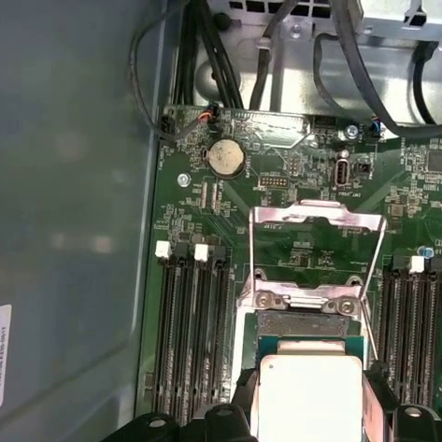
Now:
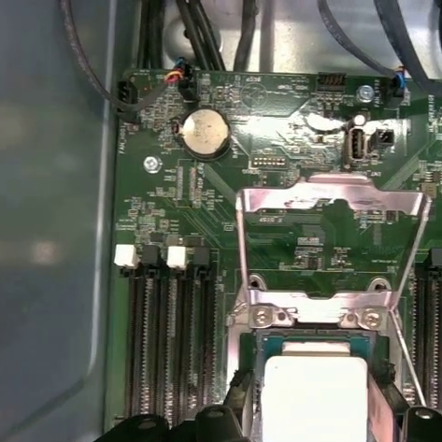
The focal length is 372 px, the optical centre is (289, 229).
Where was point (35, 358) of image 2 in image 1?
[101, 319]
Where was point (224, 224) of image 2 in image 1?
[237, 228]
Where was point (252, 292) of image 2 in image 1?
[256, 281]
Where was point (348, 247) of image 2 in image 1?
[331, 250]
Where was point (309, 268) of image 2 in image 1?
[301, 265]
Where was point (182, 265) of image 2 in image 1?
[205, 259]
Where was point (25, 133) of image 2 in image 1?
[106, 162]
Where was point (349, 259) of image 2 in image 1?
[332, 260]
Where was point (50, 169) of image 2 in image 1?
[117, 185]
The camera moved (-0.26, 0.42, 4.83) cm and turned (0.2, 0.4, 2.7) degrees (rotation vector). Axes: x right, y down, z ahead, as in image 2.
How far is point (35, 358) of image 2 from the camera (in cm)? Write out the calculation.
Match in image 1: (101, 319)
Lens distortion: too large to triangulate
Depth by eye ~ 11.6 cm
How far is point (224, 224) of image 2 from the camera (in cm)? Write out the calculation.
Match in image 1: (237, 228)
Lens distortion: small
Without the rotation = (237, 228) rotated by (-0.2, -0.4, -2.7) degrees = (234, 232)
Parallax in x = 234 - 224 = 10 px
Pixels from centre = 234 - 289 = -55 px
Depth = (focal length * move right - pixels from centre * move ahead) / parallax = (372 * (-0.26) - (-55) * 4.83) / 10 = (-96.72 - (-265.65)) / 10 = 168.93 / 10 = 16.9 cm
